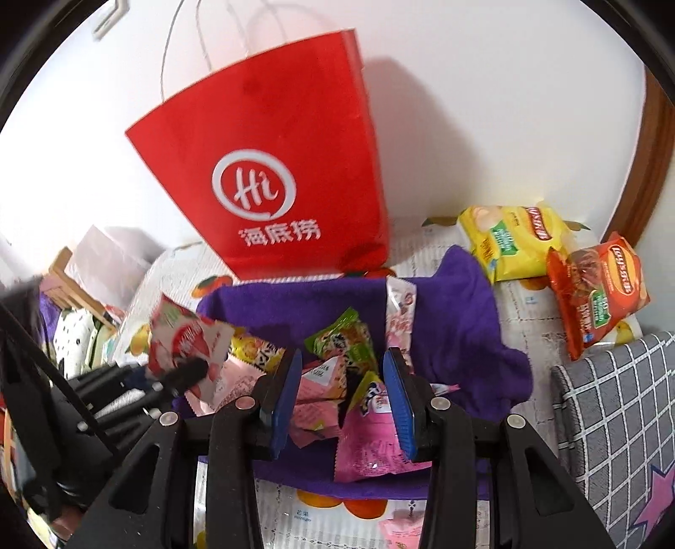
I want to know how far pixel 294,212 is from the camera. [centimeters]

24.6 centimeters.

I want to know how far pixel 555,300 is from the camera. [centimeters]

24.7 centimeters.

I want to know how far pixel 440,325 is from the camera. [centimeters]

25.4 centimeters.

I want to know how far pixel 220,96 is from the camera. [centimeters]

14.0 centimeters.

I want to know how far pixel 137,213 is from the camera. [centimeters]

41.2 centimeters.

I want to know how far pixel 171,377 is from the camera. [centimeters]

13.6 centimeters.

